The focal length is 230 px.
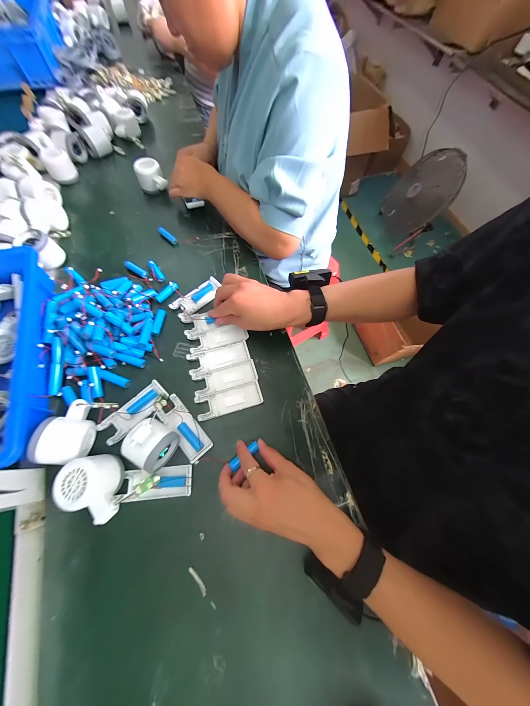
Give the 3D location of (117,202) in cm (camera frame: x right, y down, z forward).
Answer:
(-37.4, -38.2, 59.5)

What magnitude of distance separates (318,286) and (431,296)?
0.159 metres

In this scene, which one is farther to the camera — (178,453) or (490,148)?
(490,148)

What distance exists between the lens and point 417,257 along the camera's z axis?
5.640 ft

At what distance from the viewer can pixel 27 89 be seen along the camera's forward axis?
703mm

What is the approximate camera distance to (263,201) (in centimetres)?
42.3

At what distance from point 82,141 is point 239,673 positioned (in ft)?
3.598

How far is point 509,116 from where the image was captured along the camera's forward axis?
107.4cm

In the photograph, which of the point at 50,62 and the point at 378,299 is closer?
the point at 378,299

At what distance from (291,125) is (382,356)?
3.509ft

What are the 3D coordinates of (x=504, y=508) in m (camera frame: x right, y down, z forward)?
(0.217, 0.141, 0.212)

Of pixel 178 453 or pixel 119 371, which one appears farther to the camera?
pixel 119 371

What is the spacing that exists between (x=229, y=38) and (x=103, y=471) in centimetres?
66.6

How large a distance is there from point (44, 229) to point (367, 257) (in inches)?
67.29

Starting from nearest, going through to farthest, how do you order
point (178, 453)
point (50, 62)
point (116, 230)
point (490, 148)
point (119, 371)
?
point (178, 453) → point (119, 371) → point (116, 230) → point (50, 62) → point (490, 148)

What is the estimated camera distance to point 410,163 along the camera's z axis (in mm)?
2026

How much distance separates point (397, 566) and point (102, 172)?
1.016 metres

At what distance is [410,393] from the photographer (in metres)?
0.331

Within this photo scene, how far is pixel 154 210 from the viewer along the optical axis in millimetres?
575

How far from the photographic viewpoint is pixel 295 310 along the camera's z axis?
0.363 meters

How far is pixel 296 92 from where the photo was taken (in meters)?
0.330

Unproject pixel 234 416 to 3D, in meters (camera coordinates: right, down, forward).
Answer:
(-0.048, 0.102, 0.374)

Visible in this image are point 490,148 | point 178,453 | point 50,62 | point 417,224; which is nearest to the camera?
point 178,453
